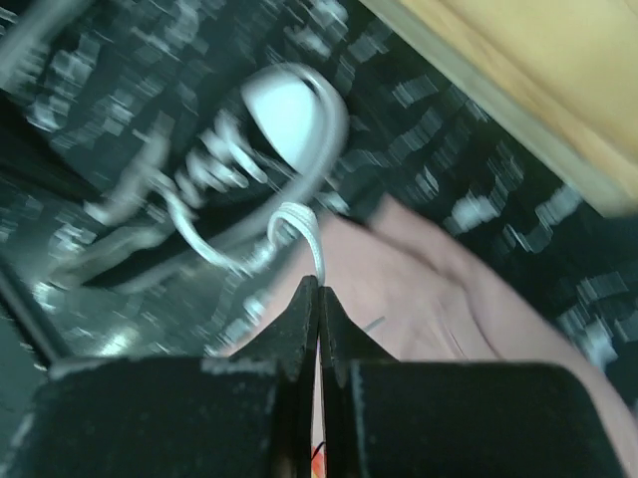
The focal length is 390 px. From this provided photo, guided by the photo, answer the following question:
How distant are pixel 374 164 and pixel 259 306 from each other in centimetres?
14.8

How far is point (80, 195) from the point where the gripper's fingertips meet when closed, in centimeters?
14.8

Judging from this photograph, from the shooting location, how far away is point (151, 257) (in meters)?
0.301

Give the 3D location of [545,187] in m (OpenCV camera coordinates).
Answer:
(0.155, -0.039, 0.269)

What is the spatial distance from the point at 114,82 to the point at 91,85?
1.03 inches

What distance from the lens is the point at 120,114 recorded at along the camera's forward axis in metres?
0.356

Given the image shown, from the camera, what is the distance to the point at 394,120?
294mm

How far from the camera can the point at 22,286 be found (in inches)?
15.52

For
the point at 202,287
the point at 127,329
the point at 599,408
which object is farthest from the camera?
the point at 127,329

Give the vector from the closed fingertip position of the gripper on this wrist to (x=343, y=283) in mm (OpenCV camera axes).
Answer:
(17, 10, 134)

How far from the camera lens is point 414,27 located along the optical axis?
10.32 inches

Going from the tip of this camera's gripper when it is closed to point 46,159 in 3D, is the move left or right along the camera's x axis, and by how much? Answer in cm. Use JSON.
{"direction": "left", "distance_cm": 13.6}

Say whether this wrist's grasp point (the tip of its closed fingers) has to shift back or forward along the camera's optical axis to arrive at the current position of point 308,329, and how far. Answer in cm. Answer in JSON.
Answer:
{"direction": "back", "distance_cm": 5.1}

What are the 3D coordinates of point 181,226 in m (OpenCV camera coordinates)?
(-0.097, -0.012, 0.269)

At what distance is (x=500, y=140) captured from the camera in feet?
0.905

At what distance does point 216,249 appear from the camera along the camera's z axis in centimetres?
30.9

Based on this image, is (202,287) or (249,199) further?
(202,287)

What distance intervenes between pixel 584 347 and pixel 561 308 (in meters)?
0.030

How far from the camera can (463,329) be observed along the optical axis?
0.901 ft

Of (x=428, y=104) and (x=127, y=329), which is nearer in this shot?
(x=428, y=104)

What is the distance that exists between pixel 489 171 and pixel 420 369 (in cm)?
27.5

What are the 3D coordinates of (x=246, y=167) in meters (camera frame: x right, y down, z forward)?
(-0.055, -0.054, 0.280)

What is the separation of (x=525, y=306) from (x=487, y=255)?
4.3cm

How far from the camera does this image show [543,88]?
0.222 meters

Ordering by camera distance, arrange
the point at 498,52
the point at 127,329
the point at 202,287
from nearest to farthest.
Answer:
the point at 498,52 < the point at 202,287 < the point at 127,329

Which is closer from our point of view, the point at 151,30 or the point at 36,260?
the point at 151,30

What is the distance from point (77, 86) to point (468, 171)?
36.4 cm
